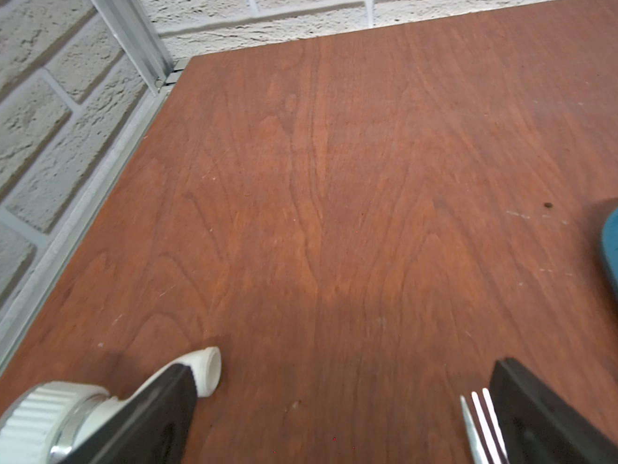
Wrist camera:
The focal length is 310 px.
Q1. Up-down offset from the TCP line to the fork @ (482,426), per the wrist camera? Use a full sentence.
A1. The gripper's vertical error to the fork @ (482,426), expressed in its own frame, is 5.5cm down.

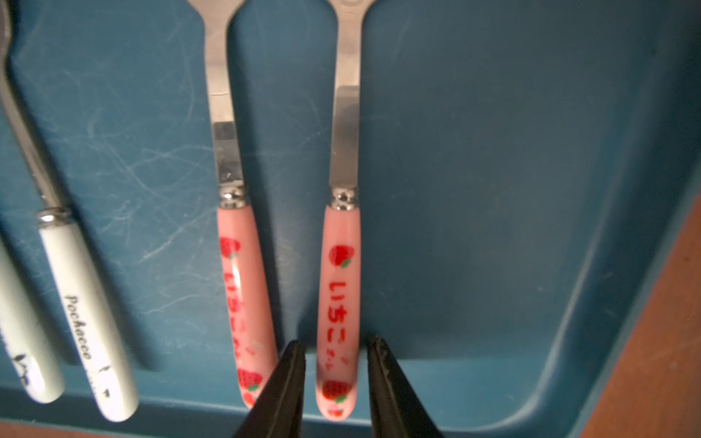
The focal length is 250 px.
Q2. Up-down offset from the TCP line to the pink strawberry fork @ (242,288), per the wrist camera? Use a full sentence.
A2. The gripper's vertical error to the pink strawberry fork @ (242,288), expressed in its own frame, is 3.2cm up.

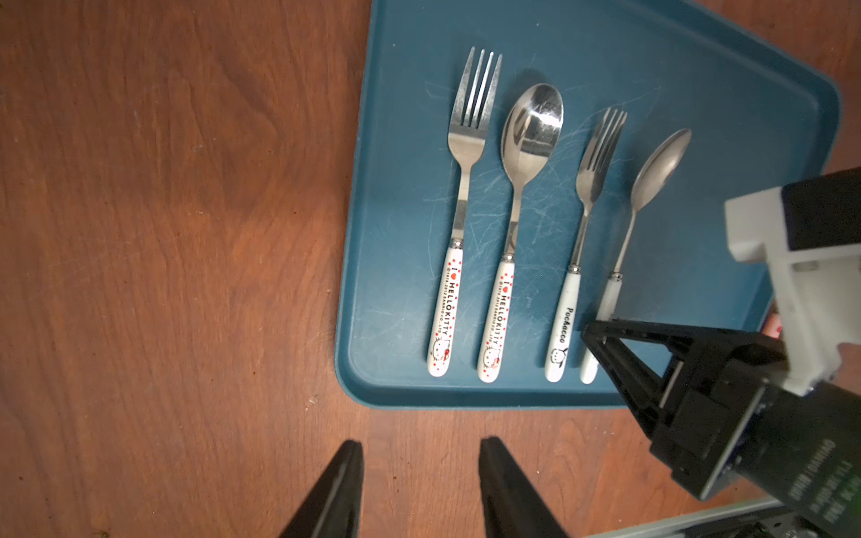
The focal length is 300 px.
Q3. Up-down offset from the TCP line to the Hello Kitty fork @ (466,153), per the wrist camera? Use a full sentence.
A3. The gripper's vertical error to the Hello Kitty fork @ (466,153), expressed in its own frame, is 6.6cm up.

